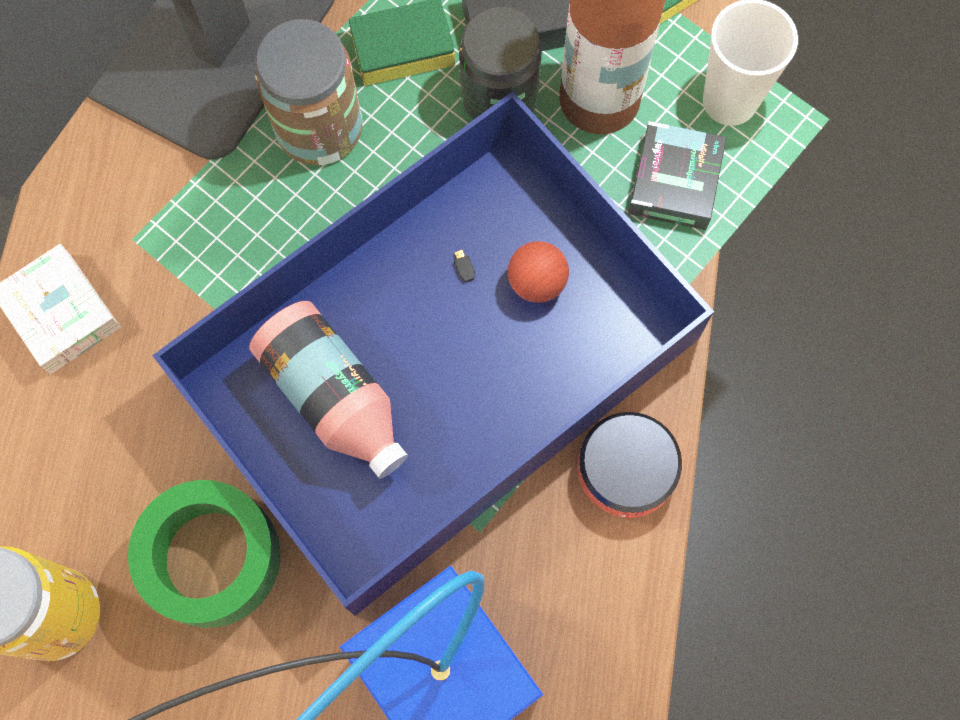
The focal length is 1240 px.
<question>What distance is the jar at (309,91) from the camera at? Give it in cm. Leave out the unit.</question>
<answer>101.6</answer>
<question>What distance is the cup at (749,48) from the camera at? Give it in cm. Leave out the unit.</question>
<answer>110.9</answer>
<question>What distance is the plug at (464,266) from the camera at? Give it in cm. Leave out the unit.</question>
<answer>109.6</answer>
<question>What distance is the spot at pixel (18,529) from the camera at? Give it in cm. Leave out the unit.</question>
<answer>104.2</answer>
